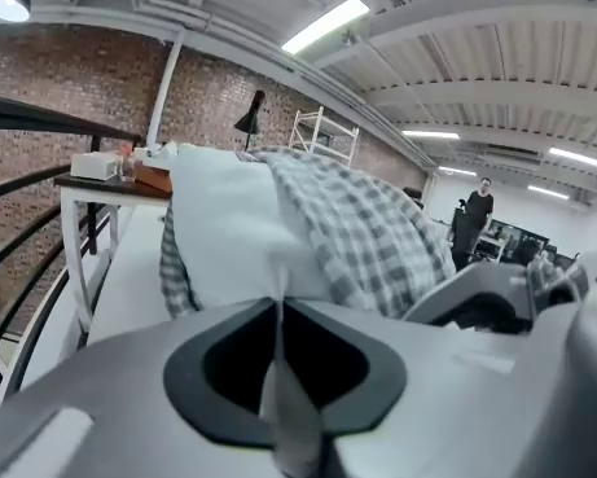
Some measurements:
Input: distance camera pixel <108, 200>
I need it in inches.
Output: The camera is 19.2 inches from pixel <108, 200>.
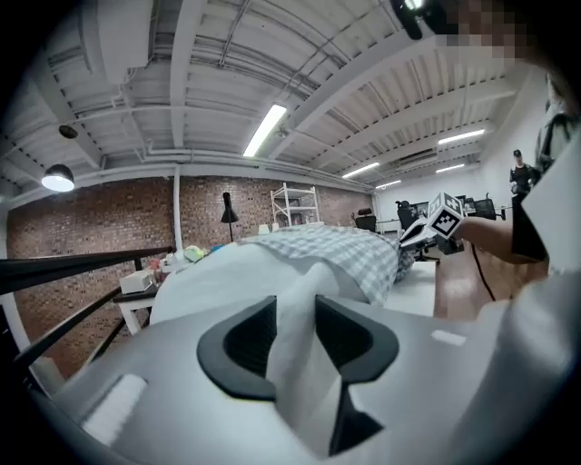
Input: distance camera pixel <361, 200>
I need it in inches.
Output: The camera is 240.0 inches from pixel <361, 200>.
